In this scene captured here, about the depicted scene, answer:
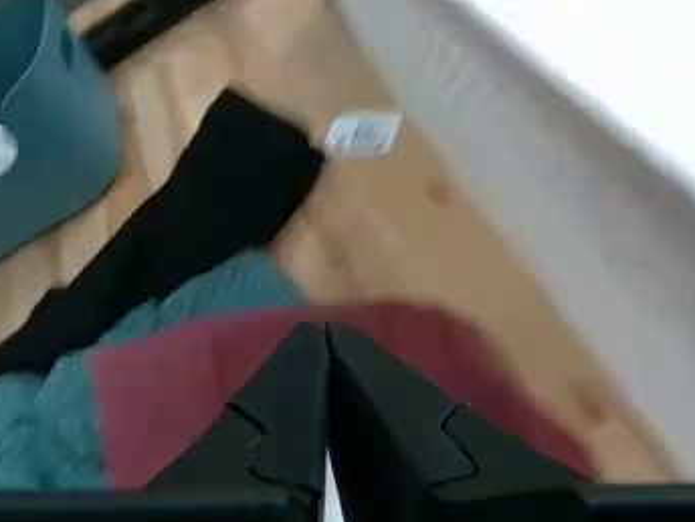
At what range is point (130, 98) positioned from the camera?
59.2 cm

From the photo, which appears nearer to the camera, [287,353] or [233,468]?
[233,468]

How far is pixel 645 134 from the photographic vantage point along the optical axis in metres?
0.08

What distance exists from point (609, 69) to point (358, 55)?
18.0 cm

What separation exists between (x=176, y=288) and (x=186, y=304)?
18 mm

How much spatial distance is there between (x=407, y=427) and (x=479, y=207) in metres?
0.30

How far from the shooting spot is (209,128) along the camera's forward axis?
444 millimetres

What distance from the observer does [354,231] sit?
39.1 cm

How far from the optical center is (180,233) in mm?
401

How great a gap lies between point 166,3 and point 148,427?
502mm

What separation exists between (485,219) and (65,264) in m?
0.32

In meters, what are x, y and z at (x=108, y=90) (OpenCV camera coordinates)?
(-0.213, -0.152, 0.560)

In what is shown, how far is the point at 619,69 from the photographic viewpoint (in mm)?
374

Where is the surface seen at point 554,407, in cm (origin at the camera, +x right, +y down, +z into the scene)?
(8.7, 6.2, 29.1)

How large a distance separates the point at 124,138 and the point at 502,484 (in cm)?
54.7

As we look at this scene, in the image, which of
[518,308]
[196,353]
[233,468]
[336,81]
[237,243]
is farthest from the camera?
[336,81]

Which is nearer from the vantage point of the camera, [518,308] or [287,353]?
[287,353]

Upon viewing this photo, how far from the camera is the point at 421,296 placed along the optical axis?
0.35m

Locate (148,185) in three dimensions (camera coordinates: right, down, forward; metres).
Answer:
(-0.155, -0.059, 0.498)

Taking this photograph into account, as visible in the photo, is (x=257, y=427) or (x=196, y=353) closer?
(x=257, y=427)

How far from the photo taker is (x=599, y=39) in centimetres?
39.2

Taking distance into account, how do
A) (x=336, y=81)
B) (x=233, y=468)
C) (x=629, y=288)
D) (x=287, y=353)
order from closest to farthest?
(x=233, y=468), (x=287, y=353), (x=629, y=288), (x=336, y=81)

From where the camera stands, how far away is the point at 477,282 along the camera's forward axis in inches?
13.37
